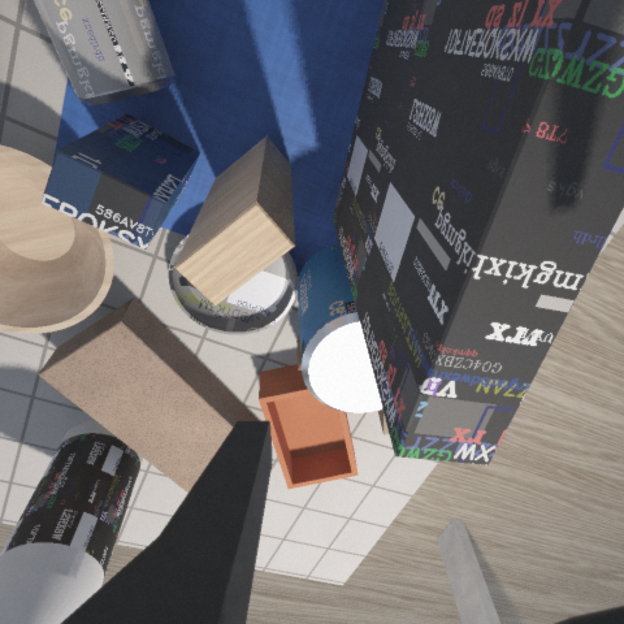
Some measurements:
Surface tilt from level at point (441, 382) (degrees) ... 0
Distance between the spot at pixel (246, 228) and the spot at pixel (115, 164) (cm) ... 8.2
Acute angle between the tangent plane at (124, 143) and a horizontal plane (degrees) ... 90
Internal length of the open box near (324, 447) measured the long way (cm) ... 9.7
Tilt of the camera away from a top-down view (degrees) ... 30
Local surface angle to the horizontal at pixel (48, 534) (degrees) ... 90
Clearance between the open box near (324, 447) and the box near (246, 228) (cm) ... 14.3
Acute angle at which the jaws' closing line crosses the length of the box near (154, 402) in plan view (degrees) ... 58
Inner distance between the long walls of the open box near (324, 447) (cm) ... 5.4
